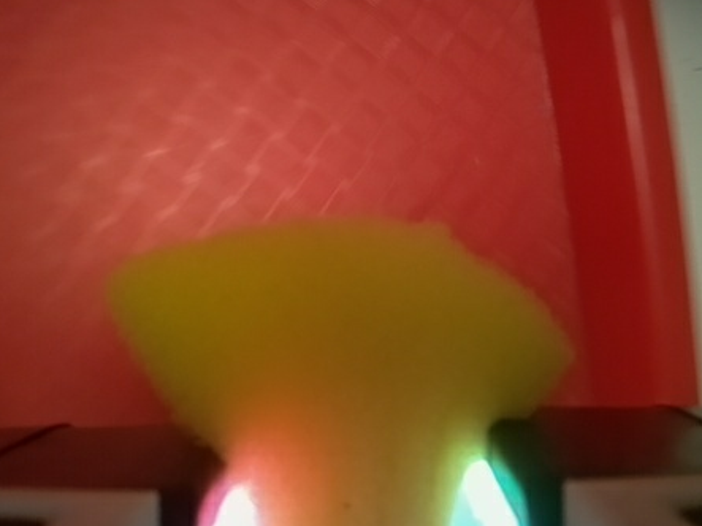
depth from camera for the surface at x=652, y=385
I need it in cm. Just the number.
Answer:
11.8
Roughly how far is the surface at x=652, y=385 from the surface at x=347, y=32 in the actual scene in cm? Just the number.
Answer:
10.6
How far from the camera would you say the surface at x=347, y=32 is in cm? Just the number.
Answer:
11.6
